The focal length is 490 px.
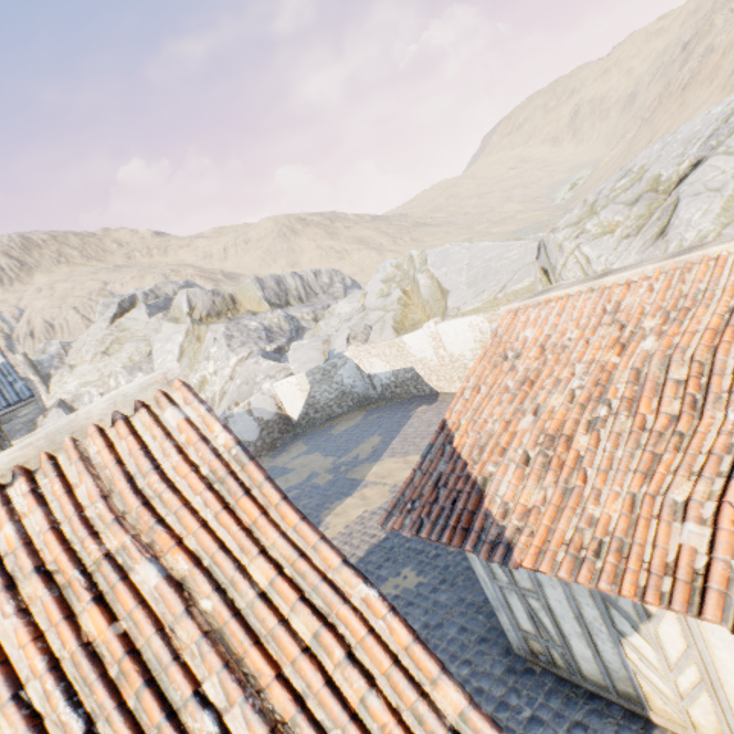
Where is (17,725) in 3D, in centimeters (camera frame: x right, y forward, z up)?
(-183, 257, -189)

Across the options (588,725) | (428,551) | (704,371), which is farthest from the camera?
(428,551)

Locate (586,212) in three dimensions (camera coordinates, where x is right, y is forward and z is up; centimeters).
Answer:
(769, 1696, 536)

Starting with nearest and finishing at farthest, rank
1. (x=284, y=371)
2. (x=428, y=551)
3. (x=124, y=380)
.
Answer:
1. (x=428, y=551)
2. (x=284, y=371)
3. (x=124, y=380)

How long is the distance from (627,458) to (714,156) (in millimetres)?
13405

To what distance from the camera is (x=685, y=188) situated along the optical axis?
13312 millimetres

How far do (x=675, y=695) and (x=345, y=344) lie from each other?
75.8 ft

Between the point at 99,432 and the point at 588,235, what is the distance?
1570 centimetres

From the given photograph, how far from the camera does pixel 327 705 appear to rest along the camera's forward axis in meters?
2.72

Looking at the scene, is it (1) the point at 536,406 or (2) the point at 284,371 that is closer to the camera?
(1) the point at 536,406

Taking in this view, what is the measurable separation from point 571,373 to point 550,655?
12.9 ft

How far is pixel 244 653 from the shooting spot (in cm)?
289

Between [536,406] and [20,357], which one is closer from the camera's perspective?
[536,406]

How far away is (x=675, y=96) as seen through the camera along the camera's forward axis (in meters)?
70.7

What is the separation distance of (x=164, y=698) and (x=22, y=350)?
91.7 metres

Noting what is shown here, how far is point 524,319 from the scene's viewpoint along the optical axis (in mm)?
7637

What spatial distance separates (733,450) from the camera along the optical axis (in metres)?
3.78

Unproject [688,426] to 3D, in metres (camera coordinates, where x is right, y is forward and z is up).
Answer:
(2.84, 4.20, -0.53)

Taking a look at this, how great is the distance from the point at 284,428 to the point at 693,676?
24.5 metres

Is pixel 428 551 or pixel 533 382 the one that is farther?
pixel 428 551

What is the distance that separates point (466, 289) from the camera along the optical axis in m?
23.5

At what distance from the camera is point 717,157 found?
13.3m

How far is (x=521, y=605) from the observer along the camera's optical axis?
6526mm
